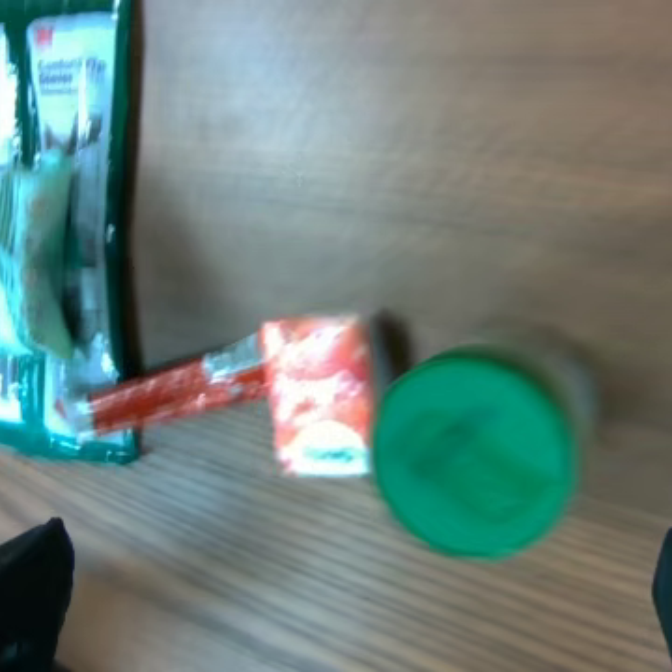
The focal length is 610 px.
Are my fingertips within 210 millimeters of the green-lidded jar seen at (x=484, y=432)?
Yes.
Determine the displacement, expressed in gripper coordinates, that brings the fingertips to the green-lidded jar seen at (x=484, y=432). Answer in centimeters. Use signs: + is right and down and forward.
[3.6, 3.2, 8.4]
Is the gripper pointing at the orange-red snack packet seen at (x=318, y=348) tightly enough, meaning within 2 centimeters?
No.
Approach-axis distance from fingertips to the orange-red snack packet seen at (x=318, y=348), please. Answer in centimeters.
16.9
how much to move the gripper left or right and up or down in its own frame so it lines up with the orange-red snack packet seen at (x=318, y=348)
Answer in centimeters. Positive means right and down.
[-2.1, 4.5]
